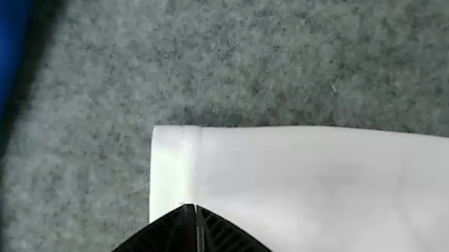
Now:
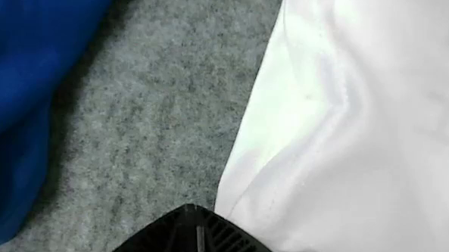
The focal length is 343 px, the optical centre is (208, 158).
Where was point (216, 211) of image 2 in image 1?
out of view
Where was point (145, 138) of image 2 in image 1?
[69, 202]
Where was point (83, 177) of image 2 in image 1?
[21, 239]
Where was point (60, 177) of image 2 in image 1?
[1, 241]
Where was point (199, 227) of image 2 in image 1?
on the gripper
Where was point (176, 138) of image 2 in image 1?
[96, 200]
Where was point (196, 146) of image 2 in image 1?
[116, 205]
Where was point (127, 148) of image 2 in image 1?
[55, 212]
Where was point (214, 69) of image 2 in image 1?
[121, 137]
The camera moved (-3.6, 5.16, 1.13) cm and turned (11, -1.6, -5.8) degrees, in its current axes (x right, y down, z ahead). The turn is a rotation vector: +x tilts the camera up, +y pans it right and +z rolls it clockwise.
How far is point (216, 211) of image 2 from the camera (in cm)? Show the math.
Match in image 1: out of view, so can't triangulate
Depth ≈ 13.8 cm
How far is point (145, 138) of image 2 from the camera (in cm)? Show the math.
Match in image 1: (69, 202)
Lens distortion: small
Without the rotation = (69, 202) rotated by (-11, 1.6, 5.8) degrees = (67, 256)
Parallax in y = 256 - 138 = 118 px
Pixels from centre = 256 - 158 = 98 px
Depth = (focal length · move down - pixels from centre · move ahead) / parallax = (343 · 5.16 - 98 · 1.13) / 118 = (1769.88 - 110.74) / 118 = 1659.14 / 118 = 14.1 cm
